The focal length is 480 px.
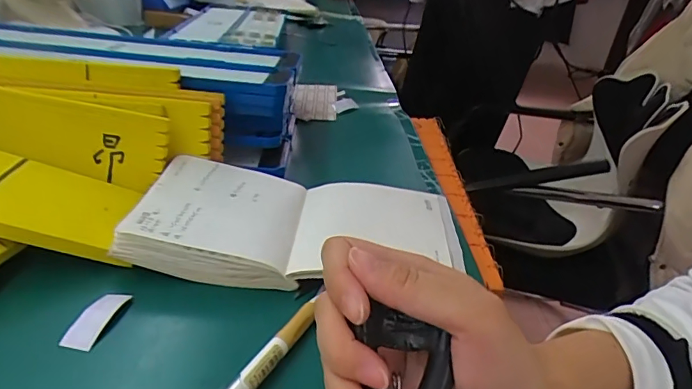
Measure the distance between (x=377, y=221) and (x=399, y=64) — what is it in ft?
4.67

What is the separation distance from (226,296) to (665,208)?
2.571 feet

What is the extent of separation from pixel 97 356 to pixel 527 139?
1.32 meters

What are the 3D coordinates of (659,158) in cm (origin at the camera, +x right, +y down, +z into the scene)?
(57.2, -6.5, 87.4)

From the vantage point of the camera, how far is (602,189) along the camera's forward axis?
0.85m

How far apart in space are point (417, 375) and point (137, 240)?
0.671 feet

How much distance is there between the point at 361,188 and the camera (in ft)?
1.41

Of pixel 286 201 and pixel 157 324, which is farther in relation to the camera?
pixel 286 201

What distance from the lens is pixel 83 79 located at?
1.443 ft

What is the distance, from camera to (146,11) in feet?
3.58

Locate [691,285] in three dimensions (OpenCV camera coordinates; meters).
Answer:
(0.239, 0.063, 0.332)

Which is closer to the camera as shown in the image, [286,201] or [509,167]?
[286,201]

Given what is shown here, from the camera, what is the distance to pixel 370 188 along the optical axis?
1.406 feet

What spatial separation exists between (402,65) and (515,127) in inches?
21.06

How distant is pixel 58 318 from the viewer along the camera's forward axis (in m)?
0.30

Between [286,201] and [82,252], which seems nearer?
[82,252]

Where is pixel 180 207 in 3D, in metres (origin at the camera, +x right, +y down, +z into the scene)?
(-0.123, 0.010, 0.357)

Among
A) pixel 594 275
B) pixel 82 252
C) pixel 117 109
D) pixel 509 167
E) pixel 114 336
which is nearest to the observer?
pixel 114 336

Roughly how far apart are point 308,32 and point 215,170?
34.06 inches

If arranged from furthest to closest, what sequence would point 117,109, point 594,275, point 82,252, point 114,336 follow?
point 594,275
point 117,109
point 82,252
point 114,336

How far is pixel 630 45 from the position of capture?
2.19 meters

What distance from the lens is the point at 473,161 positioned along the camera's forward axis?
1367 millimetres

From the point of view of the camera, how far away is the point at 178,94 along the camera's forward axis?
1.466ft
